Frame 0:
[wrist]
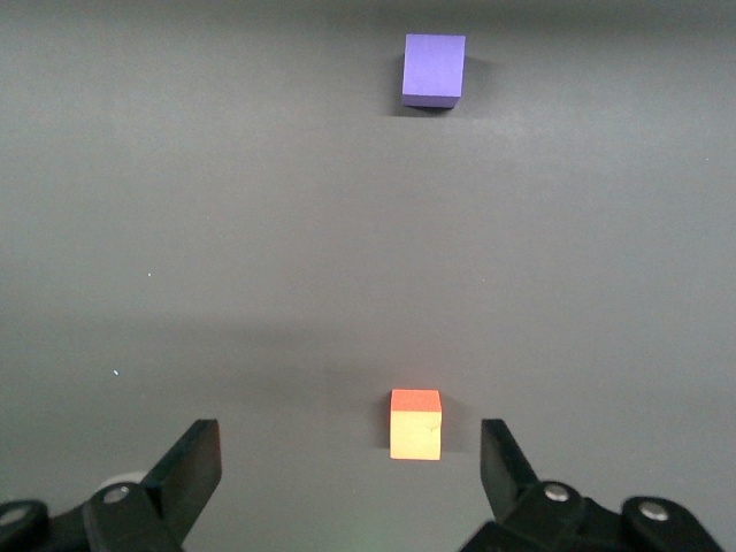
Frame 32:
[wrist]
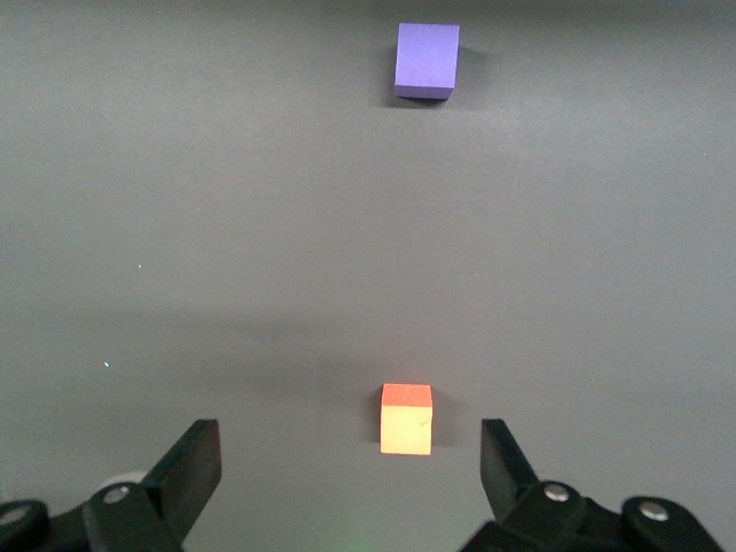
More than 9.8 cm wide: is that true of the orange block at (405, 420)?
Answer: no
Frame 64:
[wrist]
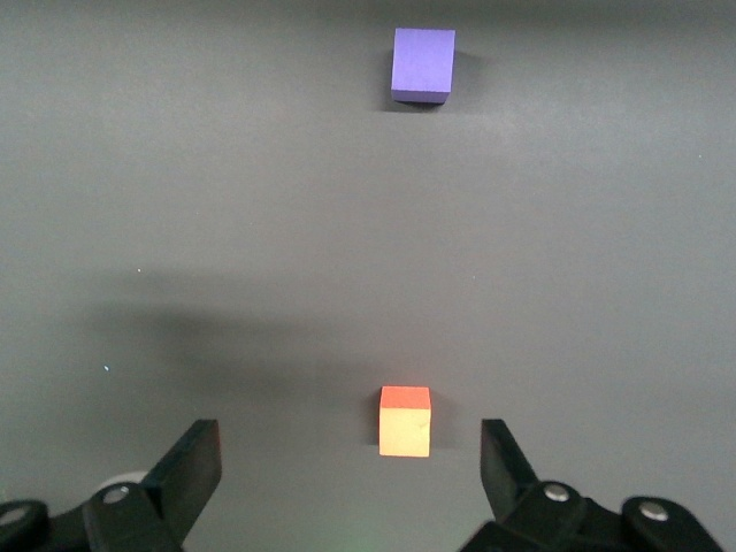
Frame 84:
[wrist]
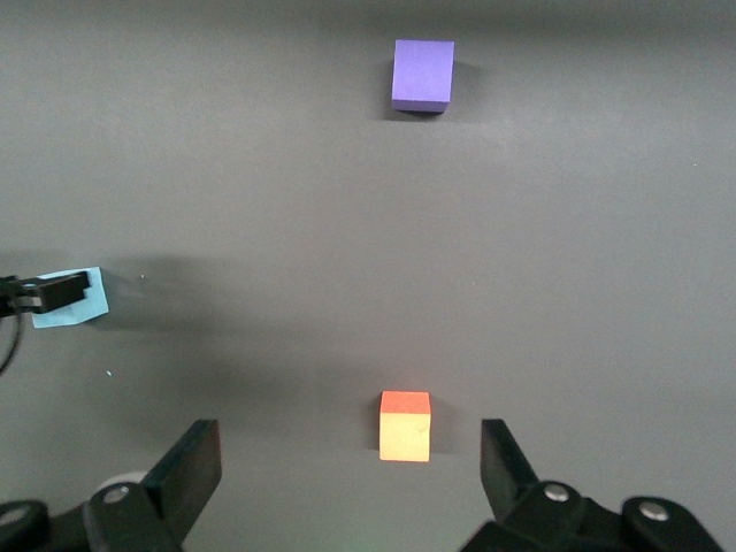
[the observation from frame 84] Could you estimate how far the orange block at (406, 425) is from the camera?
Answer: As far as I can tell, the orange block at (406, 425) is 52.8 cm from the camera.
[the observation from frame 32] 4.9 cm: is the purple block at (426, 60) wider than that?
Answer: yes
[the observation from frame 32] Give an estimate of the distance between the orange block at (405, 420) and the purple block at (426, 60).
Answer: Measured point to point, the orange block at (405, 420) and the purple block at (426, 60) are 39.5 cm apart.
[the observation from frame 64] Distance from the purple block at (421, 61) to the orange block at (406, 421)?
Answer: A string stretched from the orange block at (406, 421) to the purple block at (421, 61) would measure 39.7 cm.
